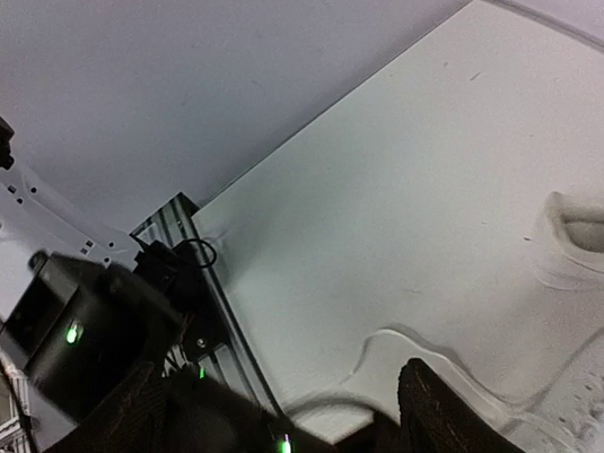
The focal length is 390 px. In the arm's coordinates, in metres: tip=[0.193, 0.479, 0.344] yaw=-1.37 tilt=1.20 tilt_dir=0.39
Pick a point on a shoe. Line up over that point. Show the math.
Shoe: at (592, 242)
Where the gripper would land: (429, 424)
Gap right in the image ≈ 0.199 m
Gap up in the image ≈ 0.119 m
Image right, in the arm's axes = (cos(yaw), sin(yaw)) = (cos(-1.37), sin(-1.37)) = (0.199, -0.980)
Image up, in the arm's axes = (-sin(yaw), cos(yaw)) = (0.980, 0.199)
Move = gap right · image right + gap up · image up = 0.199 · (0.199, -0.980) + 0.119 · (0.980, 0.199) = (0.156, -0.171) m
New position = tip + move = (0.193, 0.479) + (0.156, -0.171) = (0.349, 0.308) m
Length of the move = √(0.156² + (-0.171)²) = 0.231 m
Lined up before moving (within 0.02 m)? 0.231 ≥ 0.02, so no
